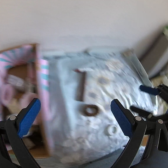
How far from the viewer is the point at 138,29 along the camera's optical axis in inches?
12.43

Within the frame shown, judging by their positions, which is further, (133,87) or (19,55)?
(133,87)

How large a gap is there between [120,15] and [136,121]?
34.4 centimetres

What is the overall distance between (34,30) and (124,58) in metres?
0.442

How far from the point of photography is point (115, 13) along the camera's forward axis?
9.24 inches

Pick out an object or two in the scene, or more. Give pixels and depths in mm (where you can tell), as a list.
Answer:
- brown ring (90, 110)
- cardboard box (38, 78): 194 mm
- white ring (111, 129)
- light blue floral cloth (105, 87): 330 mm
- brown stick (80, 86): 312 mm
- small red-tipped tube (80, 70): 342 mm

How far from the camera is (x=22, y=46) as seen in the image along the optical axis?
0.697ft

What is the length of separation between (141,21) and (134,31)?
67 millimetres

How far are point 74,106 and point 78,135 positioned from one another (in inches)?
3.61

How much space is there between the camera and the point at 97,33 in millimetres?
303

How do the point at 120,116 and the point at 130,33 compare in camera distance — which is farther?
the point at 130,33

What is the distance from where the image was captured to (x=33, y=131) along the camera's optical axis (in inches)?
7.74

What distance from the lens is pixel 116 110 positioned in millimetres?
96

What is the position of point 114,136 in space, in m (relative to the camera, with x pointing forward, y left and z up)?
(0.250, -0.101, -0.173)

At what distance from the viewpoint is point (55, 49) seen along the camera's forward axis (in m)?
0.310

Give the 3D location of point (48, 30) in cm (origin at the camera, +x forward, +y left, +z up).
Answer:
(23.1, 10.7, 16.7)

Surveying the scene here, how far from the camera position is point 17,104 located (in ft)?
0.616

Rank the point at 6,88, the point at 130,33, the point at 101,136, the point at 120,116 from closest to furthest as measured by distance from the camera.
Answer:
the point at 120,116, the point at 6,88, the point at 101,136, the point at 130,33
